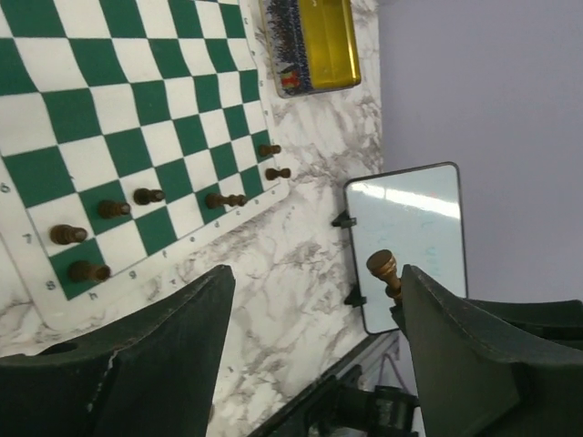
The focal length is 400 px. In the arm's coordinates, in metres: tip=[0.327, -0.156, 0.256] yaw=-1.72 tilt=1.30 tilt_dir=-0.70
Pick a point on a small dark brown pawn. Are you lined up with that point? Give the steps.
Small dark brown pawn: at (83, 270)
Spot straight below the gripper: (1, 267)
Offset right in the picture ≈ 0.047 m
Offset up in the picture ≈ -0.004 m
Picture right, in the arm's axes = (cos(yaw), sin(yaw)) = (cos(-1.72), sin(-1.72)) = (-0.149, -0.989)
Picture up, in the arm's axes = (-sin(yaw), cos(yaw)) = (0.989, -0.149)
Move = offset right · picture right + offset up · picture up = 0.047 · (-0.149, -0.989) + (-0.004) · (0.989, -0.149) = (-0.011, -0.046) m
Target = tip + move = (0.327, -0.156) + (-0.011, -0.046) = (0.316, -0.202) m
Length of the move = √((-0.011)² + (-0.046)²) = 0.047 m
Lined up (within 0.02 m)? 0.047 ≥ 0.02, so no
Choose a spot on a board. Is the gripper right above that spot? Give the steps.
Board: at (107, 88)
Spot straight below the gripper: (1, 267)
Offset right in the picture ≈ 0.061 m
Offset up in the picture ≈ 0.145 m
Picture right, in the arm's axes = (cos(yaw), sin(yaw)) = (cos(-1.72), sin(-1.72)) = (-0.149, -0.989)
Picture up, in the arm's axes = (-sin(yaw), cos(yaw)) = (0.989, -0.149)
Move = offset right · picture right + offset up · picture up = 0.061 · (-0.149, -0.989) + 0.145 · (0.989, -0.149) = (0.134, -0.082) m
Target = tip + move = (0.327, -0.156) + (0.134, -0.082) = (0.461, -0.238) m
Length of the move = √(0.134² + (-0.082)²) = 0.157 m
Lined up (within 0.02 m)? 0.157 ≥ 0.02, so no
